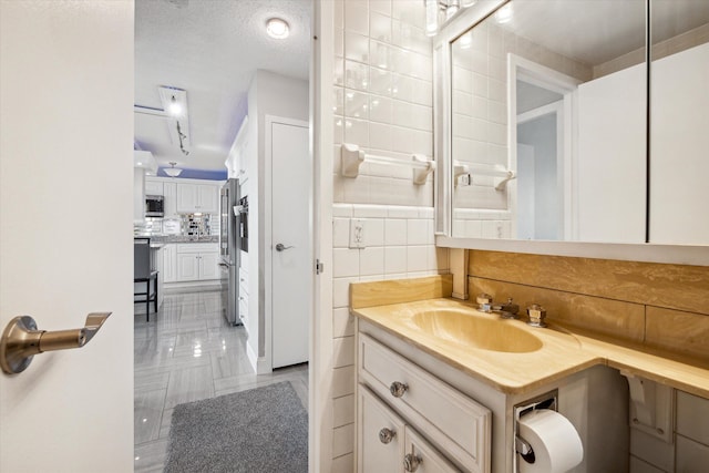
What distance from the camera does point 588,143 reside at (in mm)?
933

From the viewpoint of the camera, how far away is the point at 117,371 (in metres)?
0.76

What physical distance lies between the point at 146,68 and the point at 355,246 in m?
2.67

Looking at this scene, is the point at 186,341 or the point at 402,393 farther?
the point at 186,341

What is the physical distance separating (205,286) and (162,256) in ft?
3.86

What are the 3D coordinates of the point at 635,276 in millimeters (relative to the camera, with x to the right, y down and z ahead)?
(816, 116, 868)

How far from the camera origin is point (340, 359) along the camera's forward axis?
4.03 feet

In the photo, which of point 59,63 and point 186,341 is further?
point 186,341

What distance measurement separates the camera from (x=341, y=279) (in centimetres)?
122

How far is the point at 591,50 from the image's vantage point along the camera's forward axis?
37.2 inches

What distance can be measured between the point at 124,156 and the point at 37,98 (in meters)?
0.40

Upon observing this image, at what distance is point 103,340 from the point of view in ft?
2.21

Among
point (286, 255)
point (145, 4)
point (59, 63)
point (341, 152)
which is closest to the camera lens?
point (59, 63)

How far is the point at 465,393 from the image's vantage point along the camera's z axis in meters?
0.72

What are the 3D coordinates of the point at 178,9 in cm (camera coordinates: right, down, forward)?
(-110, -143, 188)

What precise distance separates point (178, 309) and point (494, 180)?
185 inches

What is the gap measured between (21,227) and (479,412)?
2.84 feet

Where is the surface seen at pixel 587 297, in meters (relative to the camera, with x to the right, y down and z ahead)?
(0.76, 0.20, 0.97)

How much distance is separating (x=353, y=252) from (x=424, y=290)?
390 mm

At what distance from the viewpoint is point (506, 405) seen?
0.62 m

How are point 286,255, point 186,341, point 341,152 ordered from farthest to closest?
point 186,341 > point 286,255 > point 341,152

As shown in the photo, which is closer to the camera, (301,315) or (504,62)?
(504,62)

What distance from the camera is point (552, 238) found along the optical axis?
39.8 inches
